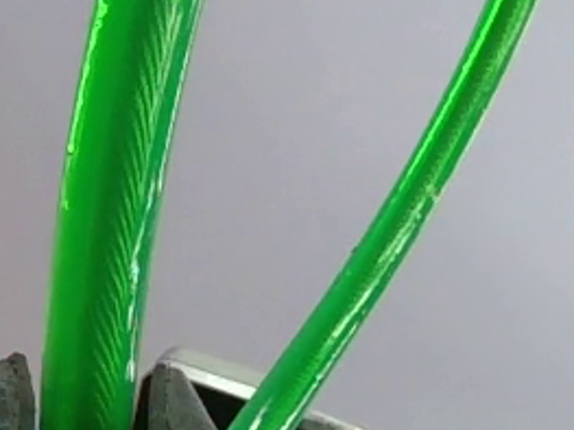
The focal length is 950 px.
How much distance separates the camera from pixel <103, 236>? Use centimeters. Just the number. 10.3
Judging from the image, how far is pixel <284, 60> from pixel <103, 236>? Use centimeters. Just the number. 82.5
Taking 150cm as the threshold, is pixel <295, 175> beyond it from the camera? No
Determine whether pixel <361, 420> is located at a distance greater than 50cm from the camera. Yes
Range to pixel <171, 252>? Use centimeters. Just the number. 85.7
What depth would a depth sensor at the camera report for pixel <284, 60>? Use centimeters. Just the number. 91.5
If you measured straight from pixel <171, 252> to pixel <337, 215> with a ruler, what would you get? Use centimeters. Just the number. 15.5
At what distance from the camera does pixel <212, 236> appear? Use centimeters. Just the number. 86.6
